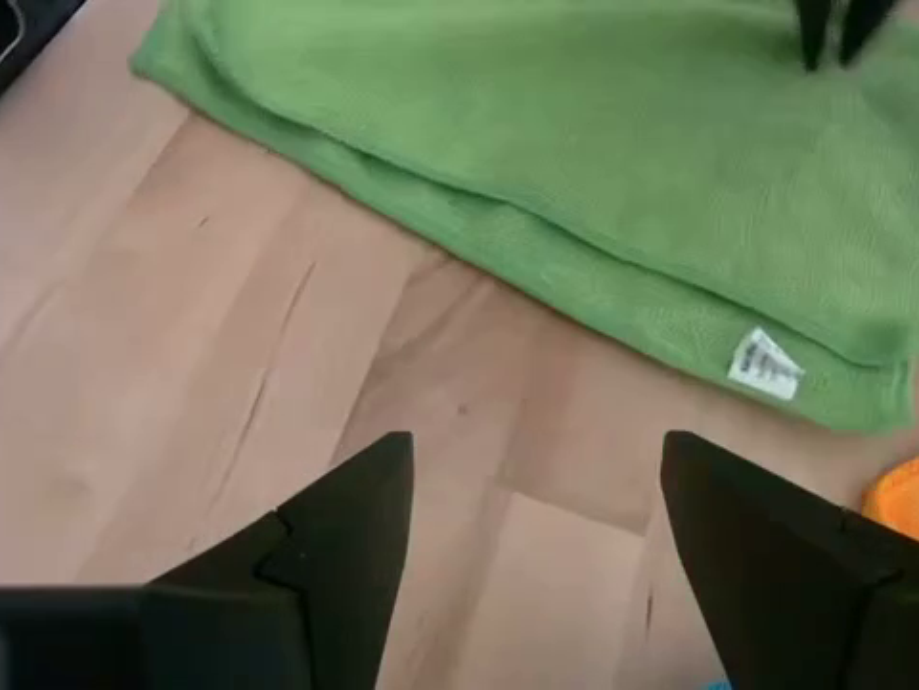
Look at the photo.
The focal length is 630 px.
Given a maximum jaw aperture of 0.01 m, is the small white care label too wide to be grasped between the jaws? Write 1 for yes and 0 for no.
1

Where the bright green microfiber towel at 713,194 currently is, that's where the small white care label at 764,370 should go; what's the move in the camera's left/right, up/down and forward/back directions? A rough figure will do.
Left by 0.01 m; up by 0.06 m; forward by 0.03 m

